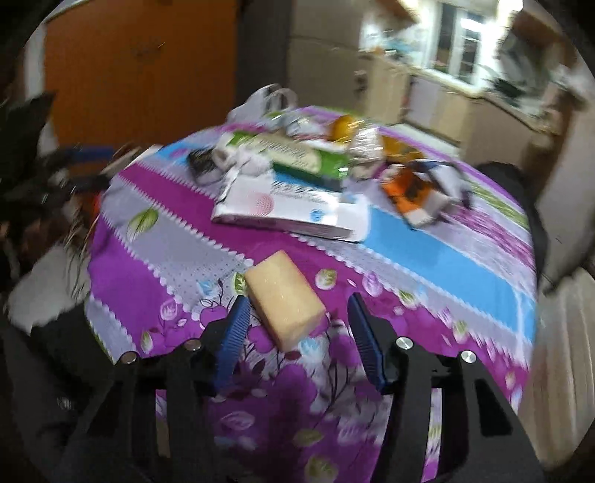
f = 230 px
yellow sponge-like block position in the image: (282, 297)
range point (389, 211) to point (149, 234) (centimetres): 23.6
